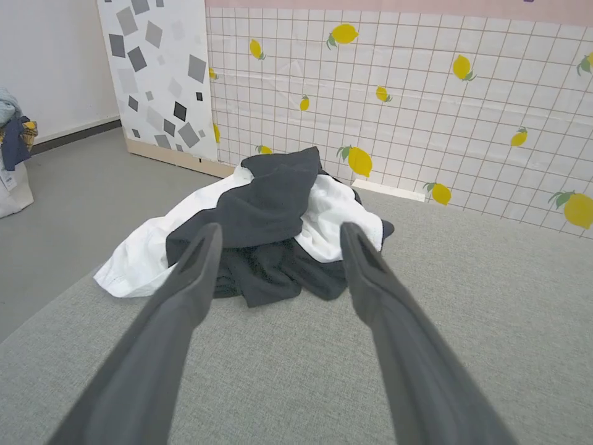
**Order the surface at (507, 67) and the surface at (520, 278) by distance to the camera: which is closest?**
The surface at (520, 278)

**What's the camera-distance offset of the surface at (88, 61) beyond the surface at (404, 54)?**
64.3 centimeters

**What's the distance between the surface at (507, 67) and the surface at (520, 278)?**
66.4 centimeters

